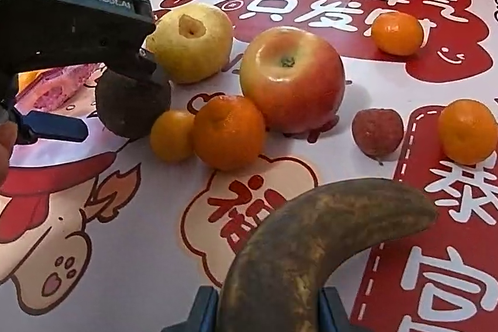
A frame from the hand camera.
What's the actual width across the apple at column 289, row 71, in mm? Return JSON.

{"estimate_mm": 66}

